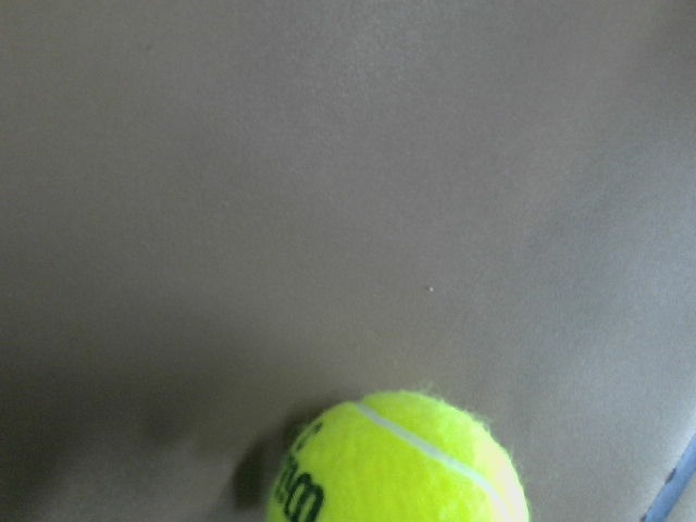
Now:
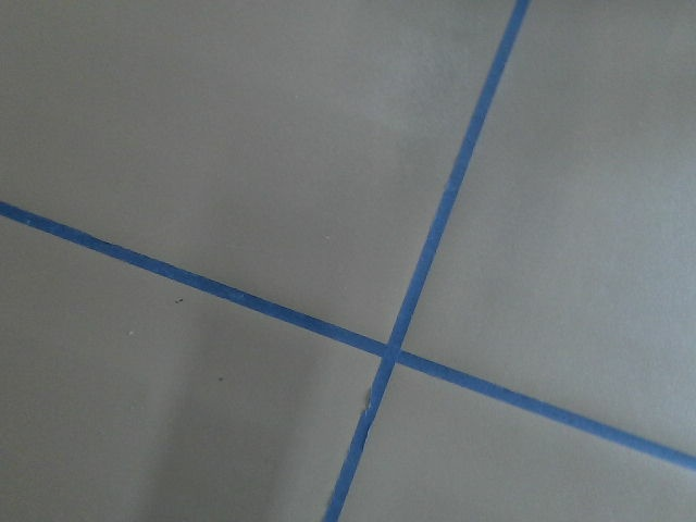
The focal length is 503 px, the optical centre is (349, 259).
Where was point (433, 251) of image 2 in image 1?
out of view
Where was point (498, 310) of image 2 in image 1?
out of view
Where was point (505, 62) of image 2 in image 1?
out of view
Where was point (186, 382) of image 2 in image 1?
out of view
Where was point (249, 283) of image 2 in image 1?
out of view
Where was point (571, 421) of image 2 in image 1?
out of view
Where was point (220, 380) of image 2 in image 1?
out of view
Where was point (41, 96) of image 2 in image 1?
out of view
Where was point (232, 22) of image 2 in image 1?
[337, 63]
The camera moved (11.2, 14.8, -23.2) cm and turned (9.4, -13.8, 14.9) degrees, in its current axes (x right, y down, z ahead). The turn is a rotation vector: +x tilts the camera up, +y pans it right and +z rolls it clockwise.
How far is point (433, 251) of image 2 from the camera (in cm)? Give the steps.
Same point in image 1: out of view, so can't triangulate
Depth ≈ 37.2 cm
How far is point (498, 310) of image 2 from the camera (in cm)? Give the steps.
Same point in image 1: out of view, so can't triangulate
Depth ≈ 36.9 cm
